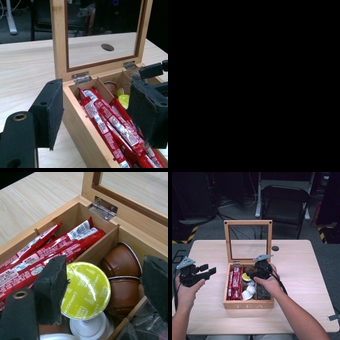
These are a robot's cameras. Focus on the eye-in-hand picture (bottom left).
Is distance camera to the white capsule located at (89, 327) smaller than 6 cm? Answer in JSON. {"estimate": false}
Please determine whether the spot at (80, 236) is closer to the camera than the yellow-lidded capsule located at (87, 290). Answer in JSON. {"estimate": false}
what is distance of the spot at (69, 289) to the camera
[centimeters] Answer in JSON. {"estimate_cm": 13.5}
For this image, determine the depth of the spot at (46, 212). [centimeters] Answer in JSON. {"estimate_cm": 31.8}
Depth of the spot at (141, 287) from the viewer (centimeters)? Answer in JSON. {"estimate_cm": 15.5}
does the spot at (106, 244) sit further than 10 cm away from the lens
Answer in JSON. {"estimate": true}
